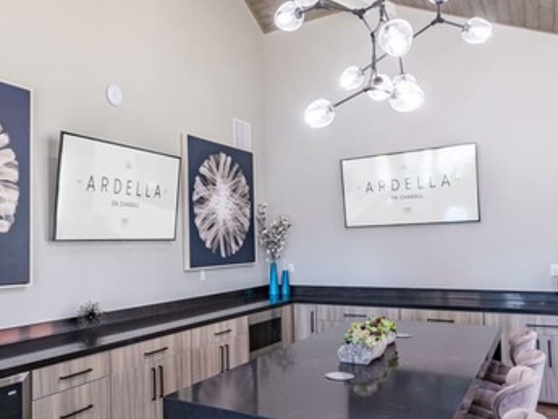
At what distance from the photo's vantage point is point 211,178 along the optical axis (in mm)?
4949

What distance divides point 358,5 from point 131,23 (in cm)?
254

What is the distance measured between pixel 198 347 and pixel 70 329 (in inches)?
39.2

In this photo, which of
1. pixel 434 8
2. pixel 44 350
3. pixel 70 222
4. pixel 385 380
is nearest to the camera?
pixel 385 380

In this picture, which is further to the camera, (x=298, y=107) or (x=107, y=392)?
(x=298, y=107)

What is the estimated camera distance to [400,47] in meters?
2.36

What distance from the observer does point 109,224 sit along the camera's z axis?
12.2 feet

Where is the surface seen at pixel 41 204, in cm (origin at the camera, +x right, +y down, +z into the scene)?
(-166, -3, 328)

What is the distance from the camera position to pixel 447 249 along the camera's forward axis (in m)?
5.11

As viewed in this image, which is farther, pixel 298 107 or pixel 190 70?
pixel 298 107

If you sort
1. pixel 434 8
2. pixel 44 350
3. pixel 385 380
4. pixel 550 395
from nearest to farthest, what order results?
pixel 385 380 < pixel 44 350 < pixel 550 395 < pixel 434 8

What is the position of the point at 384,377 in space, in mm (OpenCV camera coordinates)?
(460, 749, 2127)

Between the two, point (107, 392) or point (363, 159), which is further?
point (363, 159)

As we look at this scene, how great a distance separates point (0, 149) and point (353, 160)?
3639 mm

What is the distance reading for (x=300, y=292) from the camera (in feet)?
18.9

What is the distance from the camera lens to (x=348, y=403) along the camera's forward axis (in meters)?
1.76

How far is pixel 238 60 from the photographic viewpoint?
5.66m

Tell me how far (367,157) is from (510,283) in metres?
1.93

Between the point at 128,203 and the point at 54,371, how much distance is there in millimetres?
1574

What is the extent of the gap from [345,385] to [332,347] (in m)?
0.79

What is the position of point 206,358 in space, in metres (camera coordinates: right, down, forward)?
(-0.61, 1.23, 3.88)

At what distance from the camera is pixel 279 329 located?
5.03 metres

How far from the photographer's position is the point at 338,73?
574 centimetres
